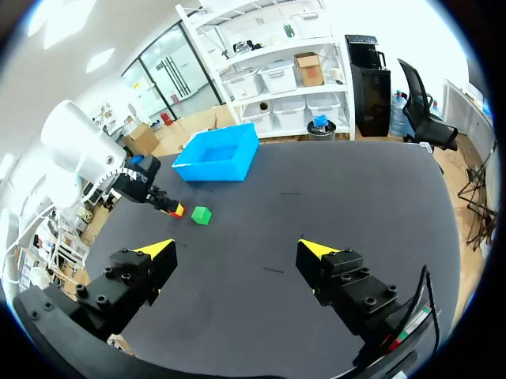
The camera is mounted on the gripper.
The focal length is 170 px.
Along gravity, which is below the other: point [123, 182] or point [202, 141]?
point [202, 141]
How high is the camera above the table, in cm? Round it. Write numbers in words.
twenty-seven centimetres
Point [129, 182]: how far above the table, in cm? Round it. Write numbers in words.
seventeen centimetres
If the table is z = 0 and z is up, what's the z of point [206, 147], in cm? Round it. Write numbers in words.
two centimetres
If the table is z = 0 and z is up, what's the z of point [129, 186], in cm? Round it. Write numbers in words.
seventeen centimetres
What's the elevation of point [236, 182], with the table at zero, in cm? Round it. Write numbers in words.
zero centimetres
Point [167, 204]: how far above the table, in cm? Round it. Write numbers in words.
seven centimetres
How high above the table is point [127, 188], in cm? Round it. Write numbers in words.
seventeen centimetres
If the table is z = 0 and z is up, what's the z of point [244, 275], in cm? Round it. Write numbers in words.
zero centimetres
